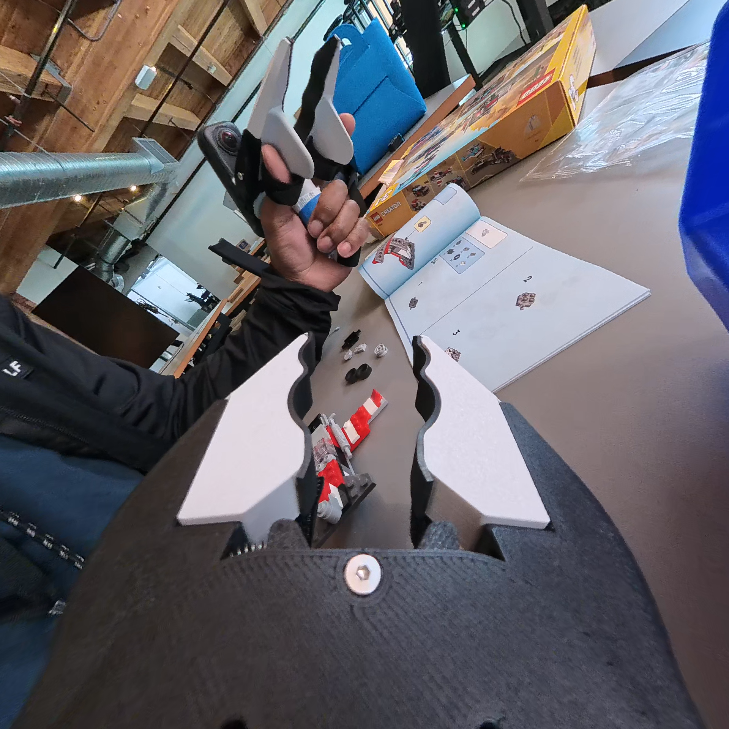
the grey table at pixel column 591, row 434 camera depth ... 13.1 centimeters.
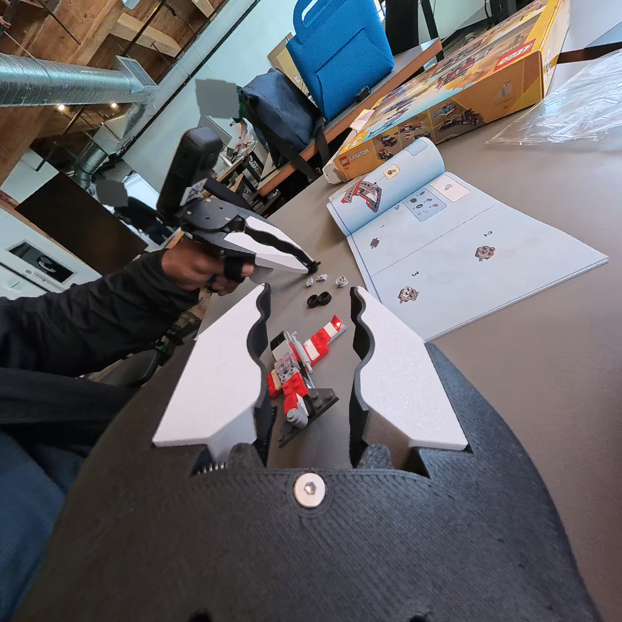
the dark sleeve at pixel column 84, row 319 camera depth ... 34.8 centimeters.
